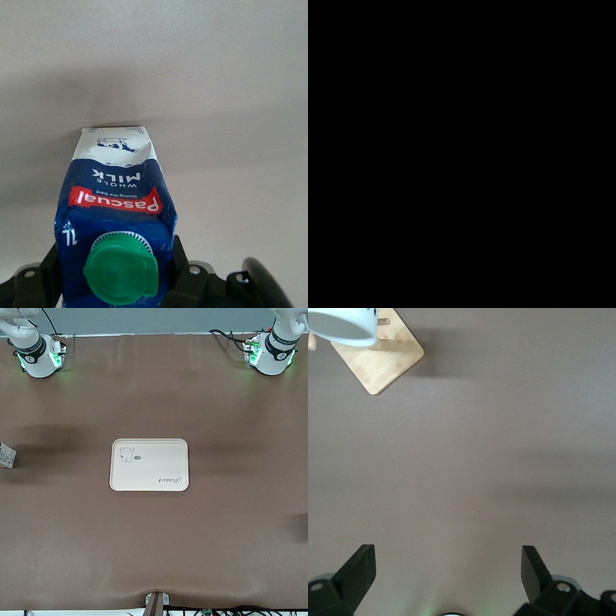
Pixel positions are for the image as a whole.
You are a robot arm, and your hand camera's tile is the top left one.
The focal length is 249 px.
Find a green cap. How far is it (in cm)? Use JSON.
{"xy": [120, 269], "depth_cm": 11.1}
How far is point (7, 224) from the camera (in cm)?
34.8
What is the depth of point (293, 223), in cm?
39.5
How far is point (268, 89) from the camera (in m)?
0.302
